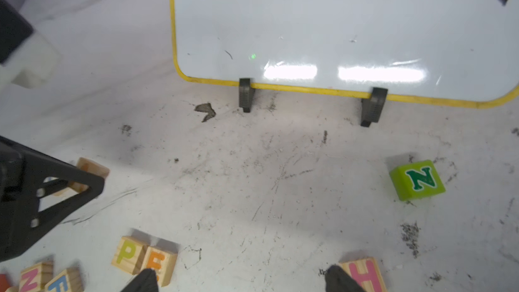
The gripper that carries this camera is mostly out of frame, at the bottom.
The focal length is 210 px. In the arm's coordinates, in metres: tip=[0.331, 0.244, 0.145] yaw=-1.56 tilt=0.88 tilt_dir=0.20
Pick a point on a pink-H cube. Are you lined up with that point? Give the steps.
Pink-H cube: pixel (365, 278)
Where the gripper would land if it went straight down: (268, 265)
Gap right in the image ≈ 0.084 m
Gap up in the image ≈ -0.008 m
Image right, in the arm's axes = (cos(yaw), sin(yaw)) = (cos(-1.56), sin(-1.56)) = (0.011, -1.000)
Image up, in the arm's axes = (-sin(yaw), cos(yaw)) = (1.000, 0.011)
Move = gap right × image right + gap up × image up = 0.084 × (0.011, -1.000) + (-0.008) × (1.000, 0.011) = (-0.007, -0.084) m
Target = tip + move = (0.331, 0.244) + (-0.007, -0.084) = (0.324, 0.160) m
Length of the move = √((-0.007)² + (-0.084)²) = 0.084 m
Lined up (within 0.02 m)? 0.084 ≥ 0.02, so no
